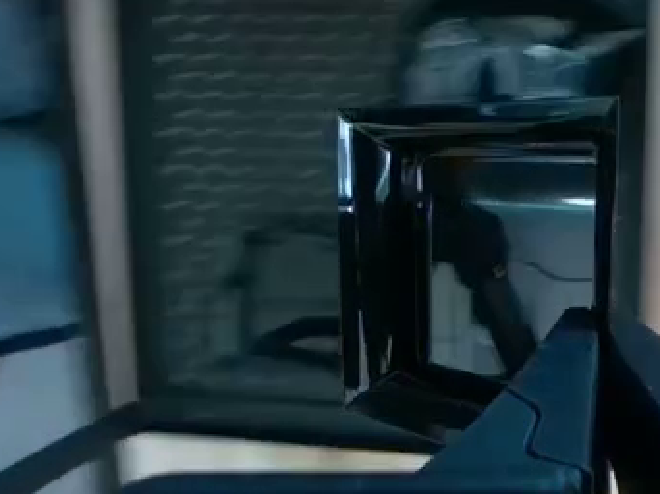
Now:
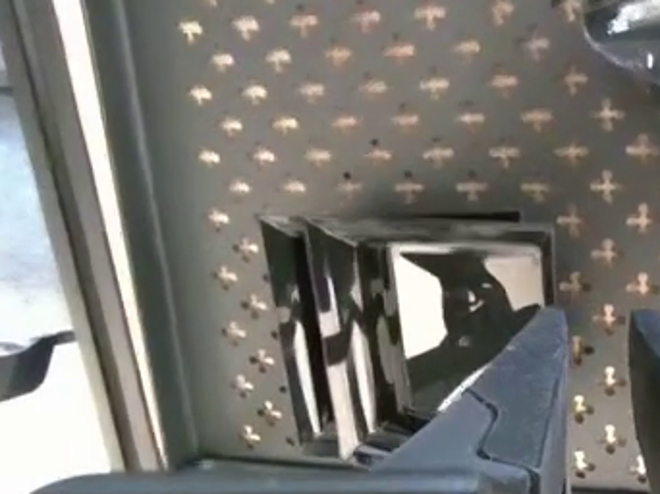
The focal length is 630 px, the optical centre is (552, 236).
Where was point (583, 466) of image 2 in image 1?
hidden
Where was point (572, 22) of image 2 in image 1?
hidden
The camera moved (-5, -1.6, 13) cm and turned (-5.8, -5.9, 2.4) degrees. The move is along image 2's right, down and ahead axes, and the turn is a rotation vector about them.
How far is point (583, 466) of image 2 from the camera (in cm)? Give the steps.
Same point in image 1: hidden, so can't triangulate
Depth by eye ~ 16.2 cm
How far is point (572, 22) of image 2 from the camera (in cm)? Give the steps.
Same point in image 1: hidden, so can't triangulate
Depth by eye ~ 13.7 cm
